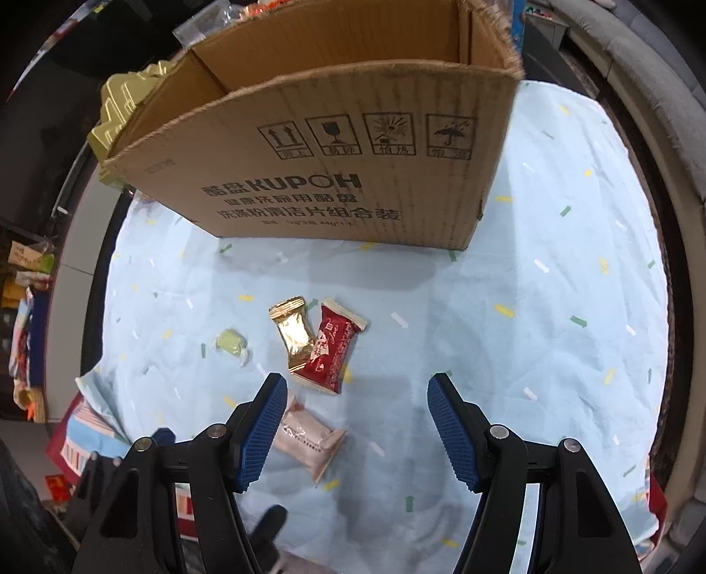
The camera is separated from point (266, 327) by 0.21 m.
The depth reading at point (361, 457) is 0.18 m.
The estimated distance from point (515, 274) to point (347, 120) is 0.16 m.
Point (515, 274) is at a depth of 0.18 m.
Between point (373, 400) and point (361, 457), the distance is 0.05 m.
